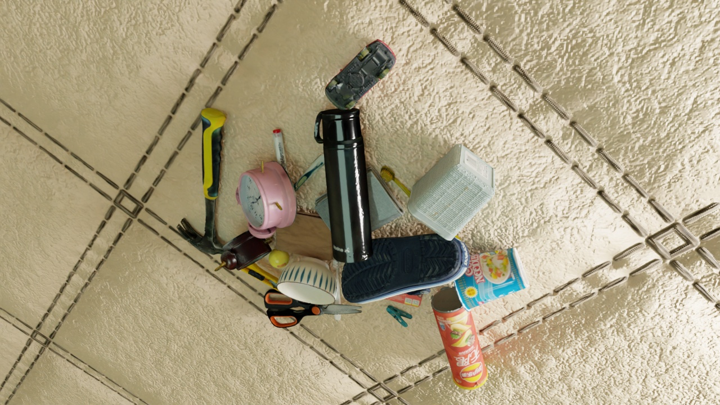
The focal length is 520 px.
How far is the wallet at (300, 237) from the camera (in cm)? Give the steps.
Edge pixels: (275, 236), (330, 236)
Actual size across the view ~ 10.3 cm
Size in the image = 330 - 275 = 55 px
Distance from the camera = focal length * actual size / size in the image = 520 * 10.3 / 55 = 97.4 cm
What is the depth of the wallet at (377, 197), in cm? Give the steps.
Edge pixels: (327, 227), (390, 190)
Actual size across the view ~ 12.7 cm
Size in the image = sqrt((390 - 327)**2 + (227 - 190)**2) = 73 px
Distance from the camera = focal length * actual size / size in the image = 520 * 12.7 / 73 = 90.5 cm
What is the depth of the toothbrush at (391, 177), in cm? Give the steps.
Edge pixels: (383, 165), (455, 238)
Actual size across the view ~ 17.4 cm
Size in the image = sqrt((455 - 383)**2 + (238 - 165)**2) = 103 px
Distance from the camera = focal length * actual size / size in the image = 520 * 17.4 / 103 = 87.8 cm
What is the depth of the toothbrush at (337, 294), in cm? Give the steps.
Edge pixels: (336, 260), (337, 320)
Actual size across the view ~ 12.3 cm
Size in the image = sqrt((337 - 336)**2 + (320 - 260)**2) = 60 px
Distance from the camera = focal length * actual size / size in the image = 520 * 12.3 / 60 = 106.6 cm
